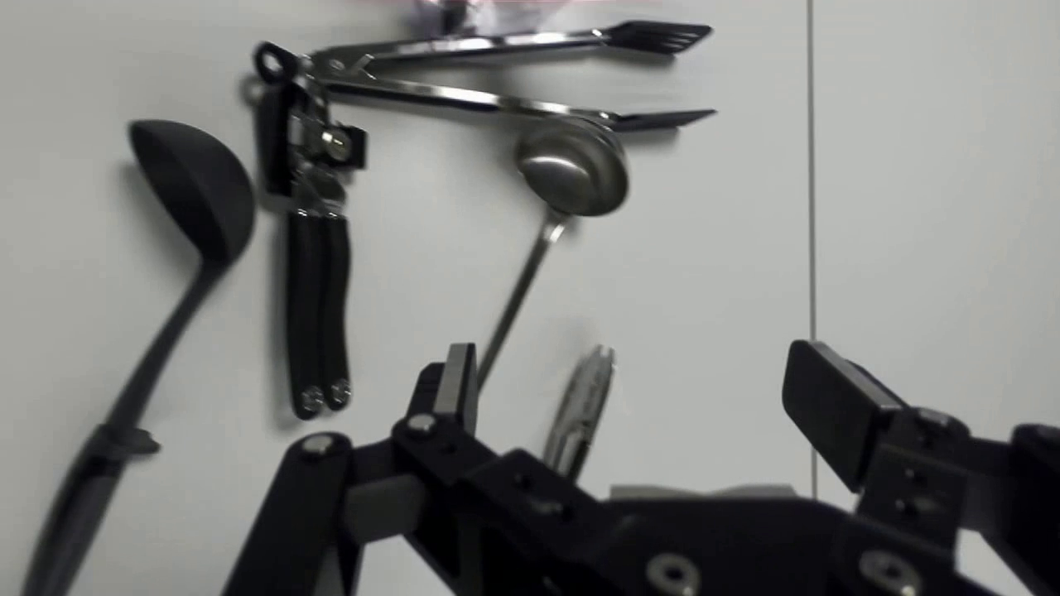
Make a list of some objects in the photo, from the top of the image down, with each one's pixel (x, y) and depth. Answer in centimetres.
metal tongs: [345, 69], 37.9 cm
metal tongs: [304, 154], 35.1 cm
metal ladle: [577, 165], 42.1 cm
black plastic ladle: [204, 188], 29.1 cm
silver metal tool: [569, 442], 46.0 cm

